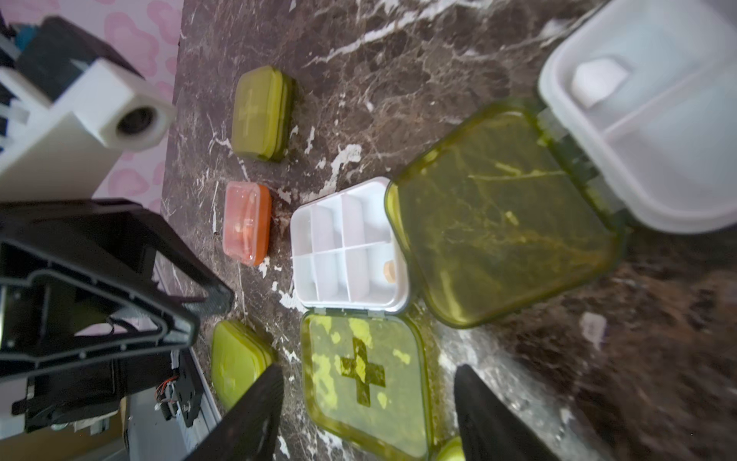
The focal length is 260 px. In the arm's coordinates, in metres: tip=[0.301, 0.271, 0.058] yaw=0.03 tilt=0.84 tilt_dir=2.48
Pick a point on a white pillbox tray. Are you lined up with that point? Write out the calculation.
White pillbox tray: at (344, 242)
Going straight down, the gripper lands at: (431, 339)
Error right in the image ≈ -0.044 m
Error up in the image ≈ 0.046 m
Image right, in the arm's axes = (cos(yaw), sin(yaw)) = (cos(0.03), sin(0.03)) = (1.000, 0.030)
Image up, in the arm's axes = (-sin(yaw), cos(yaw)) = (-0.030, 1.000)
Move = error right · image right + error up · image up = -0.044 · (1.000, 0.030) + 0.046 · (-0.030, 1.000) = (-0.045, 0.045) m
New position = tip + move = (0.301, 0.271) + (-0.045, 0.045) = (0.256, 0.316) m
Length of the move = √((-0.045)² + 0.045²) = 0.064 m
Lined up (within 0.02 m)? 0.064 ≥ 0.02, so no
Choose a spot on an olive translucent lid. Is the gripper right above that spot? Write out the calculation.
Olive translucent lid: at (505, 234)
Going straight down, the gripper lands at: (431, 339)
Error right in the image ≈ 0.035 m
Error up in the image ≈ 0.050 m
Image right, in the arm's axes = (cos(yaw), sin(yaw)) = (cos(0.03), sin(0.03)) = (1.000, 0.030)
Image up, in the arm's axes = (-sin(yaw), cos(yaw)) = (-0.030, 1.000)
Move = error right · image right + error up · image up = 0.035 · (1.000, 0.030) + 0.050 · (-0.030, 1.000) = (0.034, 0.051) m
New position = tip + move = (0.301, 0.271) + (0.034, 0.051) = (0.335, 0.322) m
Length of the move = √(0.034² + 0.051²) = 0.061 m
Lined up (within 0.02 m)? 0.061 ≥ 0.02, so no
